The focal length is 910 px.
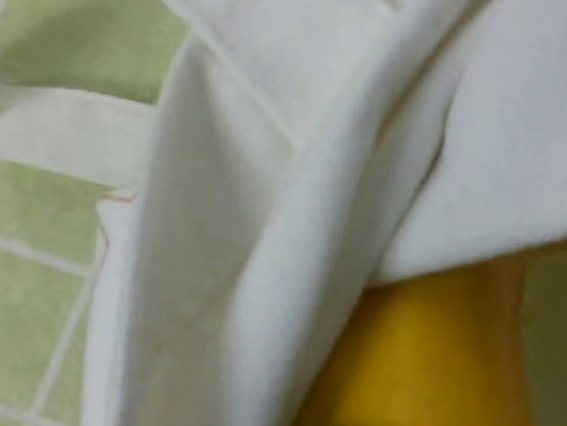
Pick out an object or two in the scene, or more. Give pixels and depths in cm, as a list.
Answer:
- yellow-orange fruit [421, 374]: 11.8 cm

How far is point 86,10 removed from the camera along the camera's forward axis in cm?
25.8

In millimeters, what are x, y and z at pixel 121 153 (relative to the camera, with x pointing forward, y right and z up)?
(246, -41, 15)

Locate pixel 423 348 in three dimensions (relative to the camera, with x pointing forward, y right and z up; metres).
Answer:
(0.121, 0.019, -0.018)

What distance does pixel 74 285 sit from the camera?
24.4 centimetres

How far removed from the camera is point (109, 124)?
0.812 feet

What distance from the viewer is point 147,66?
0.254 meters

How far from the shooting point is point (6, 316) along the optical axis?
0.792ft

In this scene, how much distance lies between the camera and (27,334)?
0.791 feet

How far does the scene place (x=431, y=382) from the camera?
11.8 centimetres

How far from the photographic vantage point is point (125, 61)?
0.255 m

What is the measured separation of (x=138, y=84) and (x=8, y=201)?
4.5cm
